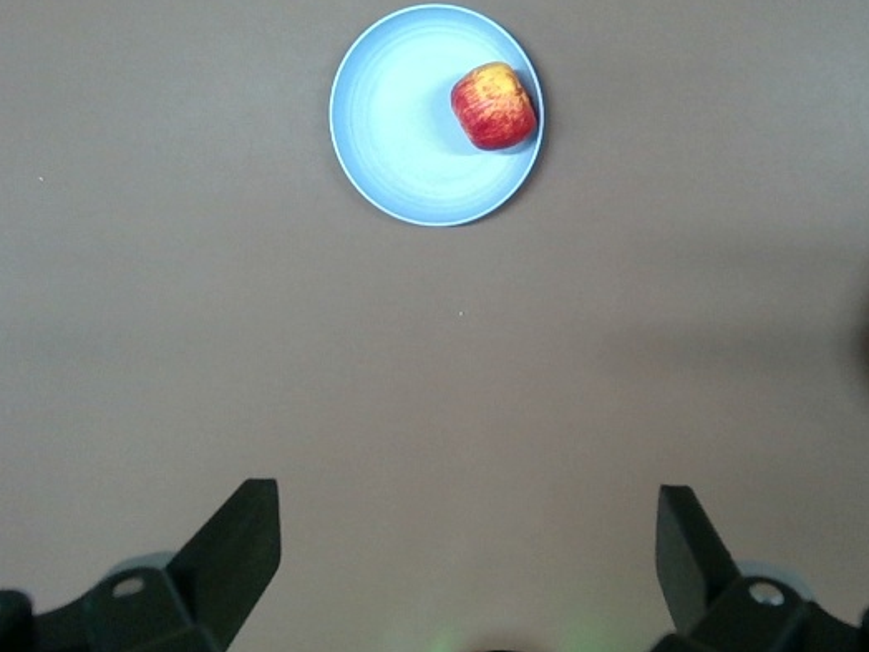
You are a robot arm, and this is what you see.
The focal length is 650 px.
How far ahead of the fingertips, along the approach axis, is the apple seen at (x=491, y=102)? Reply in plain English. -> Roughly 38.6 cm.
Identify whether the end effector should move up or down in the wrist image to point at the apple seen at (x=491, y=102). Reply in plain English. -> Up.
